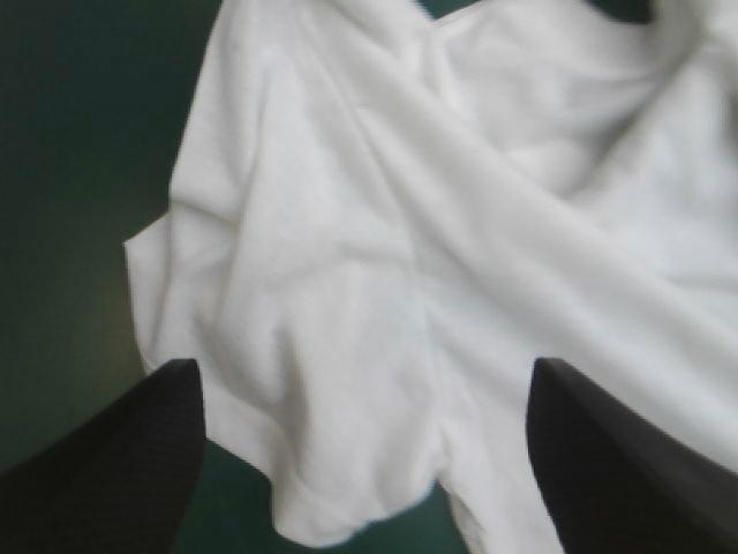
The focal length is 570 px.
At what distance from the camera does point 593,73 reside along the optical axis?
0.240m

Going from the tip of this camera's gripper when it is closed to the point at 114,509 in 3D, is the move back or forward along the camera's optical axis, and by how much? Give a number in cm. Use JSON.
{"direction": "back", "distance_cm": 3.8}

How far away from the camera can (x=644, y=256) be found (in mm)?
238

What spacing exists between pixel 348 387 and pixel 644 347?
12.2cm

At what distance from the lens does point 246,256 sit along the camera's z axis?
22.9 centimetres

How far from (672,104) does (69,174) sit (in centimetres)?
26.0

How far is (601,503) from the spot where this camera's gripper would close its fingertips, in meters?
0.048

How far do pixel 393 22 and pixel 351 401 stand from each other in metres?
0.157

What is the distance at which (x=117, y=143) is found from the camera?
0.253 m

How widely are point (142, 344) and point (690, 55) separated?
0.858 feet

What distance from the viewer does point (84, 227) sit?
0.835 ft

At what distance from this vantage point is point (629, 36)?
0.241 meters

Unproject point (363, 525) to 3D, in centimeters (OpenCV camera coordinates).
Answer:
(0.0, 11.3, 23.5)

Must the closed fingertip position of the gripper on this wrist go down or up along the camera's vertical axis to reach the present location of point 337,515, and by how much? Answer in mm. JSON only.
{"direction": "down", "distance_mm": 76}

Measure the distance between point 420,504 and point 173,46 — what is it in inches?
8.84

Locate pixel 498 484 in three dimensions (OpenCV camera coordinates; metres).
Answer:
(0.056, 0.099, 0.242)

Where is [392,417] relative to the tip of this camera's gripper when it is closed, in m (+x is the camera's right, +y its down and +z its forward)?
(0.010, 0.038, 0.114)

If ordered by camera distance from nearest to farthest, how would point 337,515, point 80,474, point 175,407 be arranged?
1. point 80,474
2. point 175,407
3. point 337,515

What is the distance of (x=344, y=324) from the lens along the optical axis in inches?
9.09

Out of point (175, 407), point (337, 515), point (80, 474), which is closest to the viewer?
point (80, 474)

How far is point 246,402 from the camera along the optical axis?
0.246 metres

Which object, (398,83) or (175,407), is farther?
(398,83)

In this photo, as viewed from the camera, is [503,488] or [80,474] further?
[503,488]

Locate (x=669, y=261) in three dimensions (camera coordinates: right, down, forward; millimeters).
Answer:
(126, 5, 238)

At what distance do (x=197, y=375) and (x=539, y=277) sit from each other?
0.160 meters

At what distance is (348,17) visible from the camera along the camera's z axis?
0.790 ft
